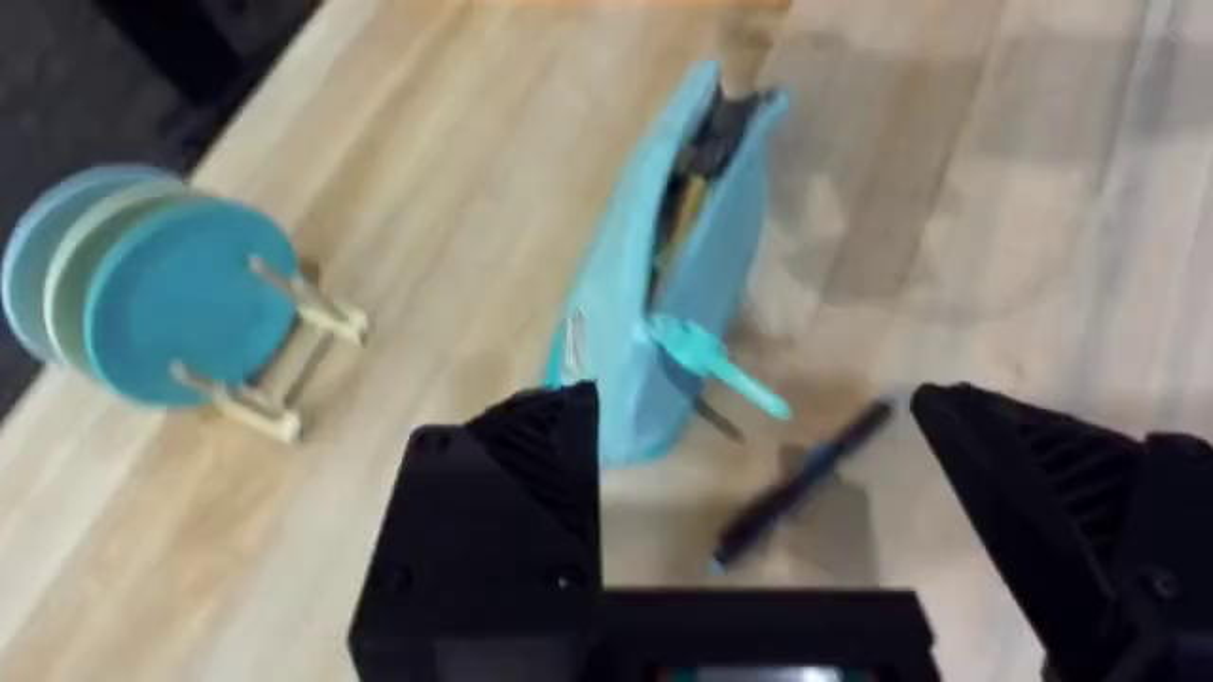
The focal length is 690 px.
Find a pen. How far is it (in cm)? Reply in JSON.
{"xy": [751, 523], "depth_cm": 36.4}
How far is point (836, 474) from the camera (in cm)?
37.7
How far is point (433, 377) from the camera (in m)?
0.406
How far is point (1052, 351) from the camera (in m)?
0.394
